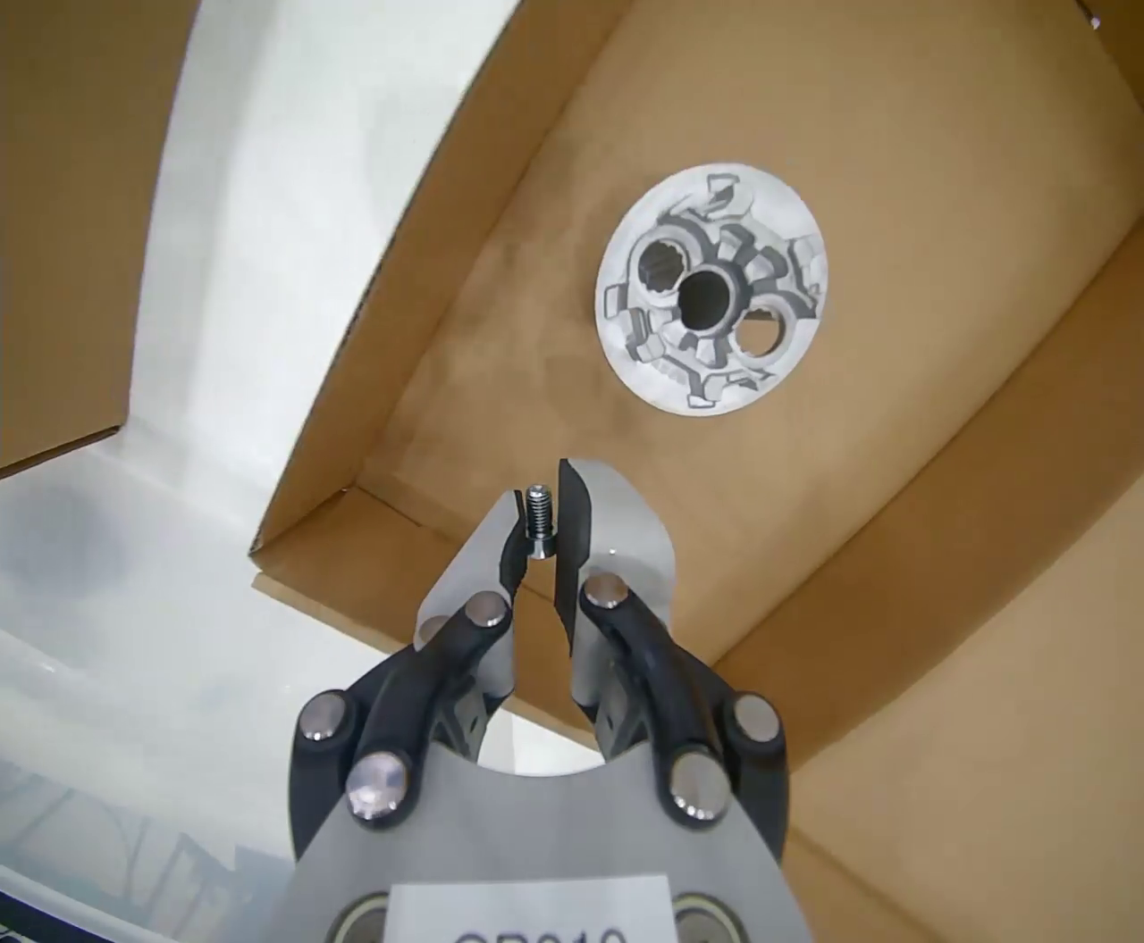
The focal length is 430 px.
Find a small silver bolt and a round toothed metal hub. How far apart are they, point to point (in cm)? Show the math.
Small silver bolt: at (536, 521), depth ≈ 11.8 cm
Round toothed metal hub: at (711, 289), depth ≈ 10.6 cm
Difference across the image ≈ 7.4 cm
Depth difference = 11.8 - 10.6 = 1.2 cm
Straight-line distance = sqrt(difference across the image^2 + depth difference^2) = sqrt(7.4^2 + 1.2^2) = 7.5 cm
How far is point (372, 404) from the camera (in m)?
0.147
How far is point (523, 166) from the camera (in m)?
0.139
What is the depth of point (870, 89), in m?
0.133
